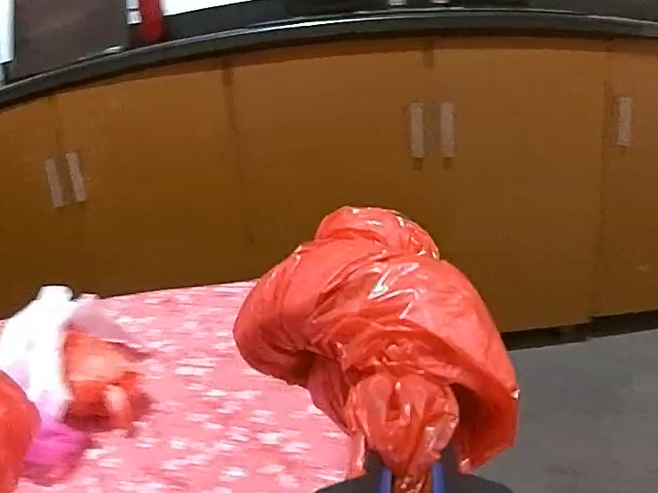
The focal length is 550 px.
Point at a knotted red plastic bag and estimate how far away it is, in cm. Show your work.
Position in the image: (382, 331)
Opposite edges: (333, 421), (493, 319)
Size in pixels = √((493 - 333)² + (421 - 319)²) = 190 px
True size ≈ 4.6 cm
Distance from the camera = focal length · true size / size in pixels = 550 · 4.6 / 190 = 13.3 cm
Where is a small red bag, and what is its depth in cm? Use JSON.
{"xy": [103, 379], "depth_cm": 33.6}
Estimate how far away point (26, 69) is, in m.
1.250
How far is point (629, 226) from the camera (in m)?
1.195
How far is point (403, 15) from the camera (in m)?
0.935
